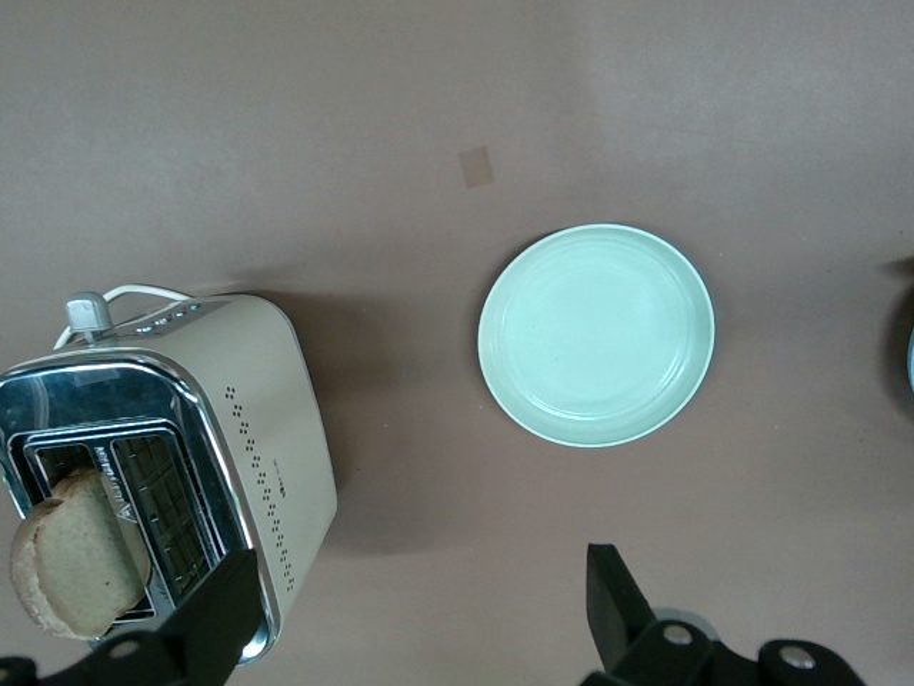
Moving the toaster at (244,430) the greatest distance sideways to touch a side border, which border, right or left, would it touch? right
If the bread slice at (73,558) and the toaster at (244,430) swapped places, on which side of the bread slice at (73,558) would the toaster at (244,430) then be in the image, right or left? left
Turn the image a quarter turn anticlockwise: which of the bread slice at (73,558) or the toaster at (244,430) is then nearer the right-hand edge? the bread slice
